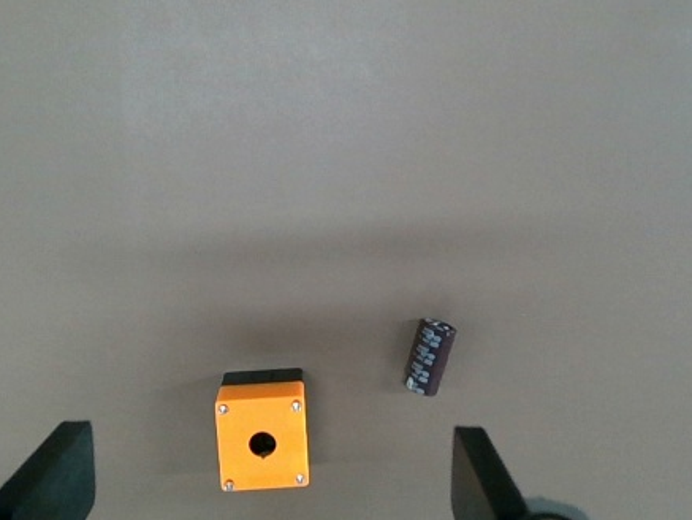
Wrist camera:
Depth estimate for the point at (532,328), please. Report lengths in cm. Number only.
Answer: 56.7
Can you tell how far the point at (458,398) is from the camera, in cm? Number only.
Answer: 57.5
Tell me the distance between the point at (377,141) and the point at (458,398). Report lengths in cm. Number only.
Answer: 24.6
